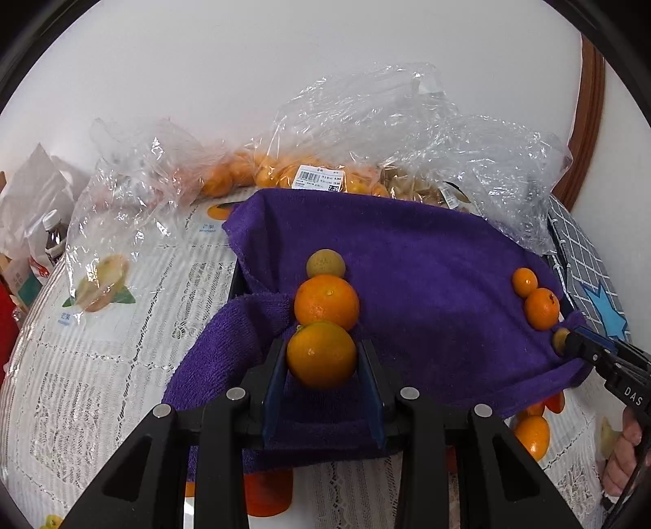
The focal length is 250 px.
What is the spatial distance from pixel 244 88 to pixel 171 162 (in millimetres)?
183

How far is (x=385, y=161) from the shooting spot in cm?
30.7

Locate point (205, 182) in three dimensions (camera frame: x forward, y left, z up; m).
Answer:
(0.240, 0.129, 0.111)

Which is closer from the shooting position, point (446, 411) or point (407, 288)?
point (446, 411)

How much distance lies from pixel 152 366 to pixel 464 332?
0.735 feet

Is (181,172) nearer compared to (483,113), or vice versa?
(181,172)

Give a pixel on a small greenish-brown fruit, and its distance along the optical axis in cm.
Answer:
(325,264), 17.3 cm

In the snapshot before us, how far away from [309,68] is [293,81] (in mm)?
33

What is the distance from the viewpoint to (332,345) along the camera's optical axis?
10.8 cm

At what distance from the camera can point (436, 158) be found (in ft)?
0.918

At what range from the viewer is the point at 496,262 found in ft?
0.798

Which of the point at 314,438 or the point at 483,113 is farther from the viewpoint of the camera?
the point at 483,113

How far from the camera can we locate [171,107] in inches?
10.47

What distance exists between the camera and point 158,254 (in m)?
0.194

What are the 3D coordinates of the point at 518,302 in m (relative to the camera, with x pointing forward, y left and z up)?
(0.200, -0.205, -0.021)

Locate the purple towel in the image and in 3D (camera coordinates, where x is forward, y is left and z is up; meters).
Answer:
[427,285], at (0.202, -0.091, -0.003)

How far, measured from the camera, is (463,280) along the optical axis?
0.214 m

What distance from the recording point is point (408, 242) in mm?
245

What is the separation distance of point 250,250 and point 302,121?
0.222 meters

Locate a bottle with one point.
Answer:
(53, 236)
